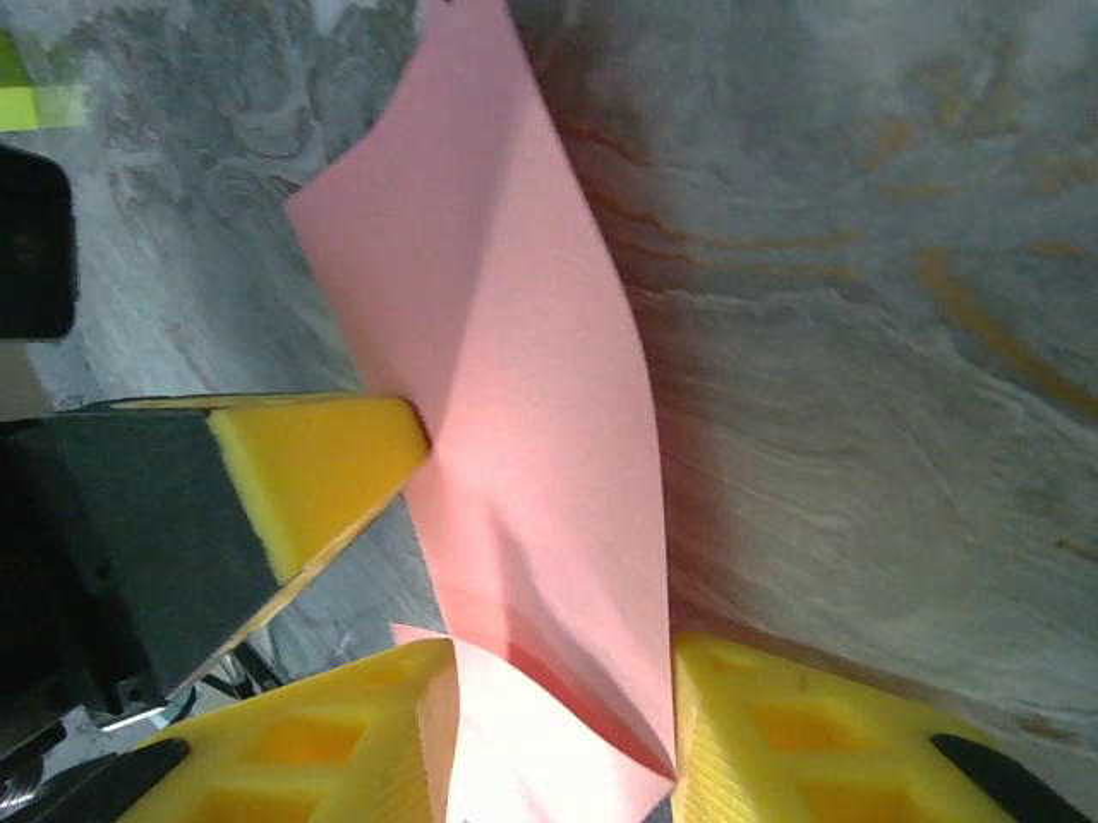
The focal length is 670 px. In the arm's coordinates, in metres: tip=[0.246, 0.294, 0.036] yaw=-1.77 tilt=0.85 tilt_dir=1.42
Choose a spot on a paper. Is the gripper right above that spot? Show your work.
Paper: at (452, 240)
Where the gripper would land: (654, 595)
Gap right in the picture ≈ -0.046 m
Gap up in the picture ≈ 0.049 m
Picture right, in the arm's axes = (cos(yaw), sin(yaw)) = (cos(-1.77), sin(-1.77)) = (-0.198, -0.980)
Picture up, in the arm's axes = (-sin(yaw), cos(yaw)) = (0.980, -0.198)
Move = gap right × picture right + gap up × picture up = -0.046 × (-0.198, -0.980) + 0.049 × (0.980, -0.198) = (0.057, 0.035) m
Target = tip + move = (0.246, 0.294) + (0.057, 0.035) = (0.303, 0.329) m
Length of the move = √(0.057² + 0.035²) = 0.067 m
Lined up (within 0.02 m)? 0.067 ≥ 0.02, so no
